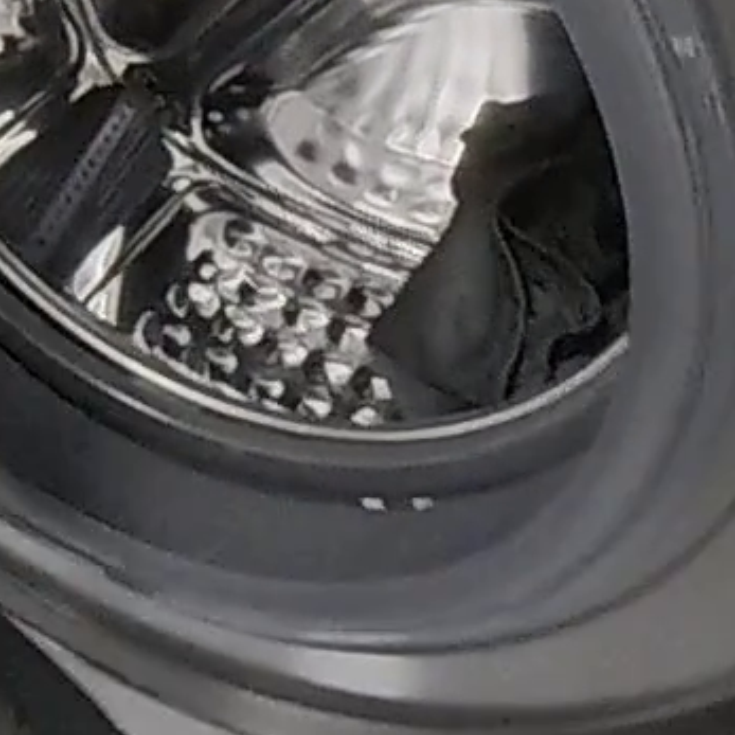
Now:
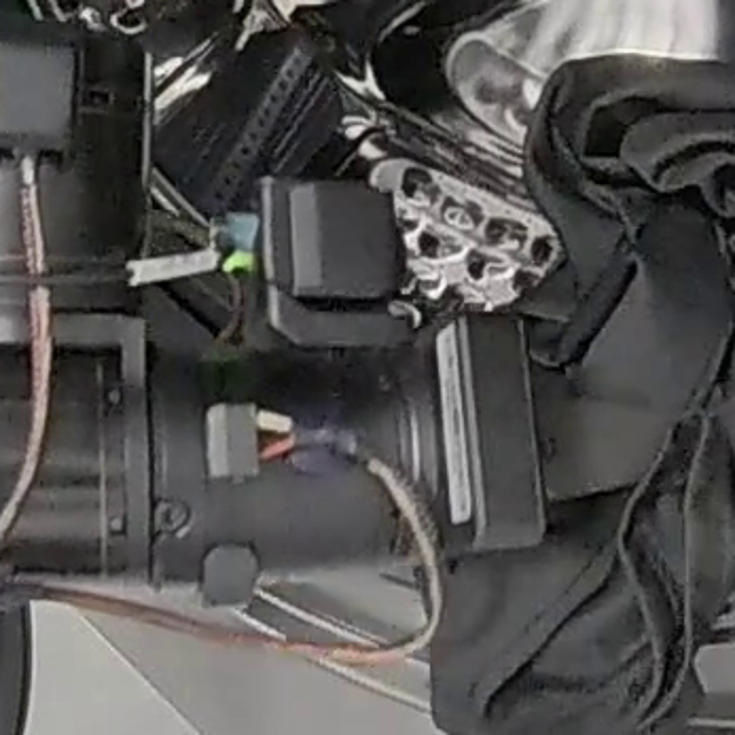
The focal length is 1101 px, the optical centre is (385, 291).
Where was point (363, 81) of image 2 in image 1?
[189, 135]
